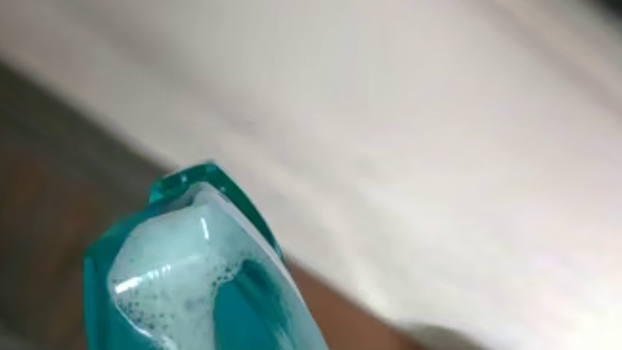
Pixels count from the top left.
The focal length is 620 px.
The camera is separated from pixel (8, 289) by 49.3cm.
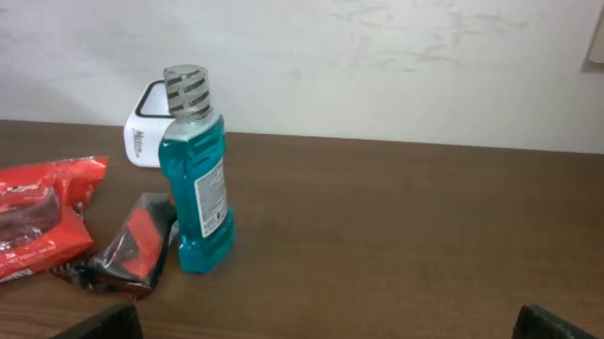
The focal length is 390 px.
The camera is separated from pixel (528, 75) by 54.8cm.
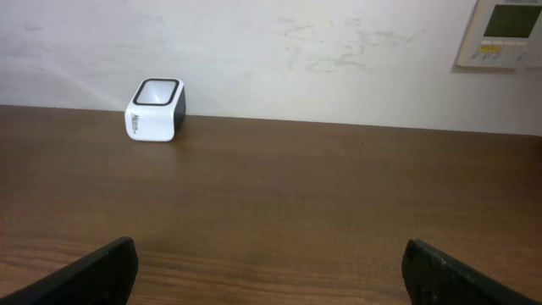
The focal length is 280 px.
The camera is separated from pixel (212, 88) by 60.8cm.
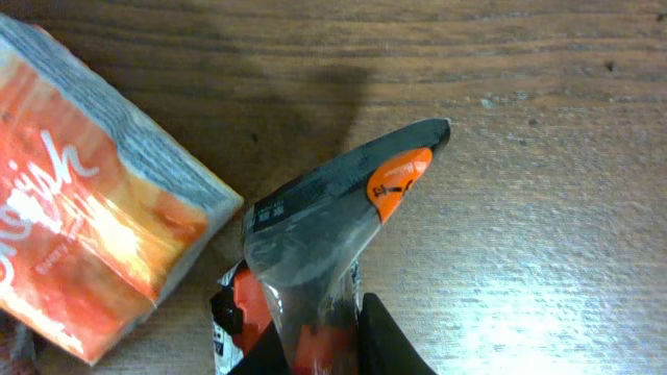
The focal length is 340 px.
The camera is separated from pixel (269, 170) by 10.5cm.
